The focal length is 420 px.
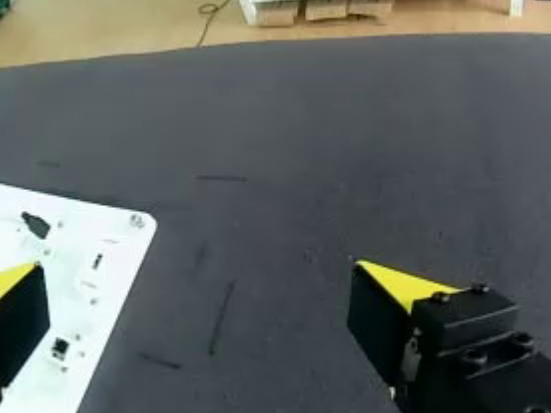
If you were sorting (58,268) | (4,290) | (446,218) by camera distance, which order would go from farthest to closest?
1. (58,268)
2. (446,218)
3. (4,290)

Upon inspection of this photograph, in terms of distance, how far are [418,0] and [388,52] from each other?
124.1 centimetres

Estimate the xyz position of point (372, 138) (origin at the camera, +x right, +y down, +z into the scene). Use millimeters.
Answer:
(81, -54, 342)

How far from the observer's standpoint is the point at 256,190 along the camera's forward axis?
34.6 cm

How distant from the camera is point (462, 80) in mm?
344

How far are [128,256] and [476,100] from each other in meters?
0.32

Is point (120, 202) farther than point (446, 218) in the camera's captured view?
Yes

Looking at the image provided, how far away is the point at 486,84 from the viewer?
1.096 feet

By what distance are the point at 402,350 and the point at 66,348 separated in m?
0.27

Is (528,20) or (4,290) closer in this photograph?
(4,290)

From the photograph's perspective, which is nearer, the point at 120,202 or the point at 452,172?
the point at 452,172

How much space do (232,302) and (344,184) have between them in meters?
0.12

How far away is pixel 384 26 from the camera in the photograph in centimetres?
137.7

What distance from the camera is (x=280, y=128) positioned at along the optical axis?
1.225 ft

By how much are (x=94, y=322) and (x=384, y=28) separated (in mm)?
1389

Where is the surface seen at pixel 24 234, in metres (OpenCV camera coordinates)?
(-0.247, 0.038, 0.371)

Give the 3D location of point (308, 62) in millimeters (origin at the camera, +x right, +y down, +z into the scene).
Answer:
(35, -142, 406)

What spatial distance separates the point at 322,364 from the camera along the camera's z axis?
0.26m

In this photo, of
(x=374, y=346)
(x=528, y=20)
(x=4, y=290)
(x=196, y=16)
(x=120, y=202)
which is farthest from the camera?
(x=196, y=16)

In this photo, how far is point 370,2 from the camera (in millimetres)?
1397

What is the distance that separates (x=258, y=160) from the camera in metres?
0.36

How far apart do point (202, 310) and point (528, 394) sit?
266 mm

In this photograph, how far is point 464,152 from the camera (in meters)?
0.31
